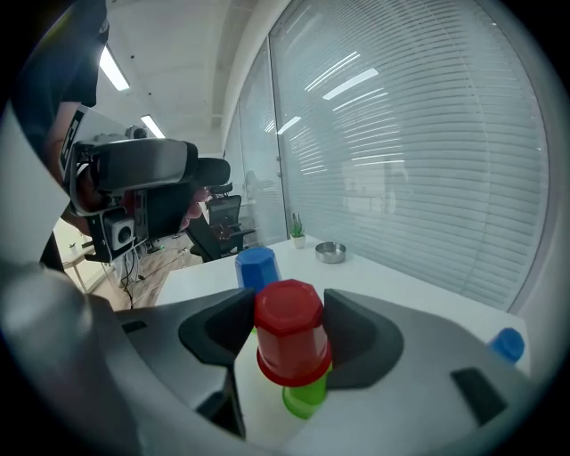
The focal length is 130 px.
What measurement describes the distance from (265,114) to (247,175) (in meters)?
0.81

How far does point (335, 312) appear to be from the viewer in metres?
0.07

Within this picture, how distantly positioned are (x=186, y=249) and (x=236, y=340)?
10.545ft

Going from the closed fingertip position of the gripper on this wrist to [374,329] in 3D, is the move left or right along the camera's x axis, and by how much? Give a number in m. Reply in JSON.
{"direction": "right", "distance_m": 0.045}

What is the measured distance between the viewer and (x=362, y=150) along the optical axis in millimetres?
374

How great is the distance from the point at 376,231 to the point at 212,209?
1770 mm

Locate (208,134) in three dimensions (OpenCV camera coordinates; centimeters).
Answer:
(-235.0, -268.7, 321.8)

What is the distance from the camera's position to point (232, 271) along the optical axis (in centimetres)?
39.3

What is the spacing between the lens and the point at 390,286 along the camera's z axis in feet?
0.82

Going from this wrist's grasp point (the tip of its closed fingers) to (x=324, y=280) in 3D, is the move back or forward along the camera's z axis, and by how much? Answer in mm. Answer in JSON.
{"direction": "forward", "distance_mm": 212}

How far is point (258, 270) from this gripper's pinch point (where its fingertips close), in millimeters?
40

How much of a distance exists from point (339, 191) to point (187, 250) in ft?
10.03

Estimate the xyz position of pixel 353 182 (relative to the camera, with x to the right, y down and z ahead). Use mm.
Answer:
(233, -150, 440)

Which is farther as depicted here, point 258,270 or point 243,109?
point 243,109

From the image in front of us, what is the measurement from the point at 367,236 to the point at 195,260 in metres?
2.53

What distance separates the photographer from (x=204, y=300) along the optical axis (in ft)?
0.20

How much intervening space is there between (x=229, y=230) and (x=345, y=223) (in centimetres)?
128.6

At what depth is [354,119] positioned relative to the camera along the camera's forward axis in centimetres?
35.8

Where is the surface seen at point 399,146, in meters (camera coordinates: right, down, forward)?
(0.309, -0.215, 0.276)

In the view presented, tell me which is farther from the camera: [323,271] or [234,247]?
[234,247]

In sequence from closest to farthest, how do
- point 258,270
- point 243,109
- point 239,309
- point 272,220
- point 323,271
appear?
point 239,309
point 258,270
point 323,271
point 272,220
point 243,109

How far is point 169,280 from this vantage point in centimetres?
32.9

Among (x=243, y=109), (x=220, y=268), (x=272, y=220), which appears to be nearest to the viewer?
(x=220, y=268)

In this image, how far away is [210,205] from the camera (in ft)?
5.30

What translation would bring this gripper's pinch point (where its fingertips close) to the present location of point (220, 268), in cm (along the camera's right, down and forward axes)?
(-21.7, 9.5, 30.2)

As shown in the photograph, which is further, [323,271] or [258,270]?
[323,271]

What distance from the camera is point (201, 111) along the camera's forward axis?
243.5 cm
